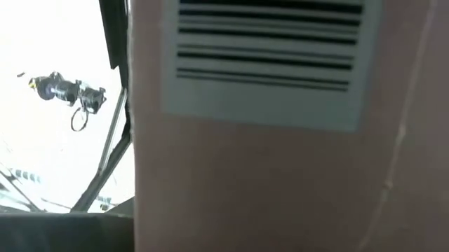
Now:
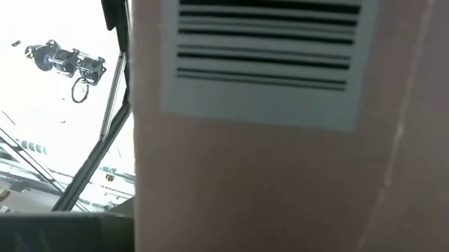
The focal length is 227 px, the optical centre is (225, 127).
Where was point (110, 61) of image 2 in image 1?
[110, 91]
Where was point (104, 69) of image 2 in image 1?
[105, 99]
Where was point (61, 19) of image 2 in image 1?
[66, 52]
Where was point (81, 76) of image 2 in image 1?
[82, 105]
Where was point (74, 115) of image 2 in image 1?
[73, 143]
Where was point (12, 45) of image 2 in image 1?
[17, 76]
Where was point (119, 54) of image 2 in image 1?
[121, 91]
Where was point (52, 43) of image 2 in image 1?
[55, 75]
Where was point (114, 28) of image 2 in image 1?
[117, 66]
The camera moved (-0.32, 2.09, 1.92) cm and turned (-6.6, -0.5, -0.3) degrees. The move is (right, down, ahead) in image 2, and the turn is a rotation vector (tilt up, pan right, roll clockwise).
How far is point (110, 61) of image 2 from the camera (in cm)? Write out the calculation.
Match in image 1: (110, 91)
Lens distortion: small
With the camera's turn undone = (110, 91) rotated by (6.6, 0.5, 0.3) degrees = (110, 63)
Shift in y = 63 - 61 = 2 px, too small to triangulate
Depth by eye ≈ 288.3 cm
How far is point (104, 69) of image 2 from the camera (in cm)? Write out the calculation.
Match in image 1: (105, 99)
Lens distortion: small
With the camera's turn undone = (105, 99) rotated by (6.6, 0.5, 0.3) degrees = (105, 72)
Shift in y = 72 - 69 = 3 px, too small to triangulate
Depth by eye ≈ 291.0 cm
